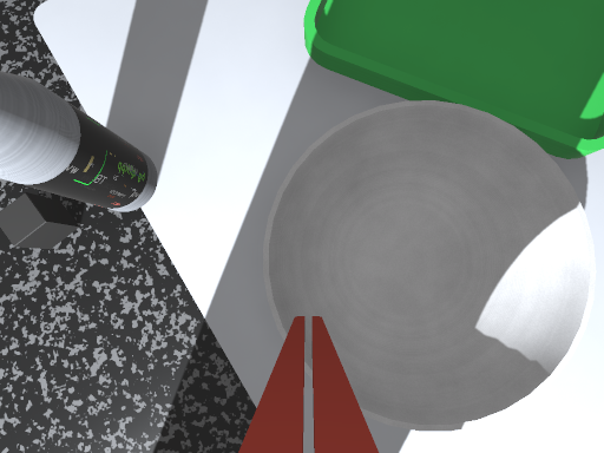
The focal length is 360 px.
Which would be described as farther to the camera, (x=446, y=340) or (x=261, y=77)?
(x=261, y=77)

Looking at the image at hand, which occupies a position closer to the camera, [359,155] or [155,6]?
[359,155]

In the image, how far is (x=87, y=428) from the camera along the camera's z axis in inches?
9.25

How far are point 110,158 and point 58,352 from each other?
5.59 inches

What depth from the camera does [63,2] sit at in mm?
266

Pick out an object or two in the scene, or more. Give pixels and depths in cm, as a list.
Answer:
- bottle (67, 150): 16.0 cm
- block (37, 222): 21.8 cm
- bowl (433, 262): 23.5 cm

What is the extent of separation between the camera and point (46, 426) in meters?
0.236

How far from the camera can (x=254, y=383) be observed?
0.767ft

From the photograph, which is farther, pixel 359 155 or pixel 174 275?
pixel 174 275

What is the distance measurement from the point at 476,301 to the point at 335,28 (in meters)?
0.206

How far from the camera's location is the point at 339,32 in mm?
255

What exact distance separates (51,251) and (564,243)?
320 millimetres

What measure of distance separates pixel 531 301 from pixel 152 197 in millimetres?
246

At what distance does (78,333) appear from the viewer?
242 mm

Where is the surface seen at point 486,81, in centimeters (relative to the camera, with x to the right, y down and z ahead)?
(12.6, -9.8, 24.8)

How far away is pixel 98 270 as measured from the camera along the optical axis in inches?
9.68

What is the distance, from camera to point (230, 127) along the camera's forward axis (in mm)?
253

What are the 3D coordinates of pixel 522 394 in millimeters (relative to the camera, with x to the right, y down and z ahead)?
(112, 86, 186)
